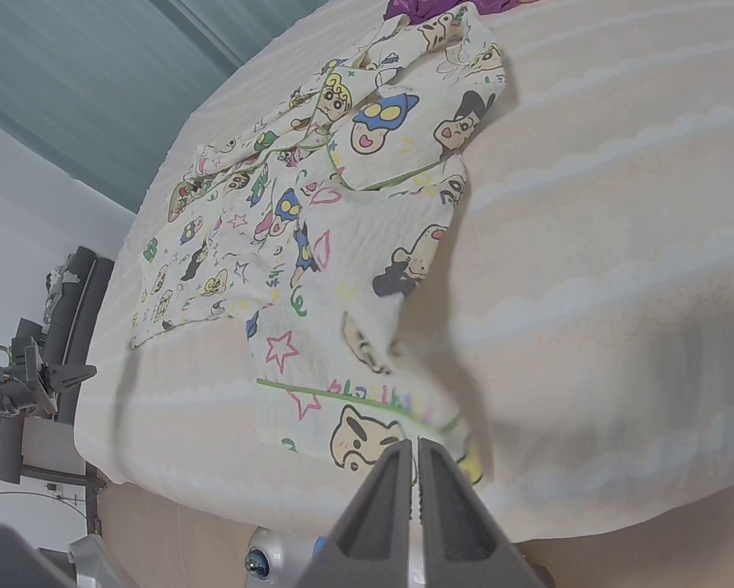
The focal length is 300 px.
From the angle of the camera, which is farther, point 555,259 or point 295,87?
point 295,87

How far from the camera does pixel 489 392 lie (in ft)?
0.40

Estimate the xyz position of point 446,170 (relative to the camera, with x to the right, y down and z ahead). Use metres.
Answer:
(0.052, -0.082, 0.186)

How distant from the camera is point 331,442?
0.15m

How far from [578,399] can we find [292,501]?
174mm

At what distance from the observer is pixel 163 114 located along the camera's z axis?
1423 millimetres

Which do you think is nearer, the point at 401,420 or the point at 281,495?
the point at 401,420

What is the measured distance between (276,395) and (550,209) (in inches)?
7.55

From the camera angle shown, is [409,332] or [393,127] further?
[393,127]

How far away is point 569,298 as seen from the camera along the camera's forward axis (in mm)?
116

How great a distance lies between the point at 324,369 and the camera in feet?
0.54

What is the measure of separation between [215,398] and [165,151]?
6.853 feet

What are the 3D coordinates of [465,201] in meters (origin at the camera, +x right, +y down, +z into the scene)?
(0.059, -0.056, 0.170)

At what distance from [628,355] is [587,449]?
0.04m

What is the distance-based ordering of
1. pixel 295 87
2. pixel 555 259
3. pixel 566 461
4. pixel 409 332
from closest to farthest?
1. pixel 566 461
2. pixel 555 259
3. pixel 409 332
4. pixel 295 87

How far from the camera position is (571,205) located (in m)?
0.13

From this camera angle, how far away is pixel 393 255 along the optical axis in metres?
0.15

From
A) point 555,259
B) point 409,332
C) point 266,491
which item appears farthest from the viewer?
point 266,491

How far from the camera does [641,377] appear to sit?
8.8 cm

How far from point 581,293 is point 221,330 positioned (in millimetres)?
274

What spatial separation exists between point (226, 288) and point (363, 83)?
23.5 cm

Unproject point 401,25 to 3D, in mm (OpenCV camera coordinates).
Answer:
(35, -359, 313)

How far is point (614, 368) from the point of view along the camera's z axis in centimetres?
9.6
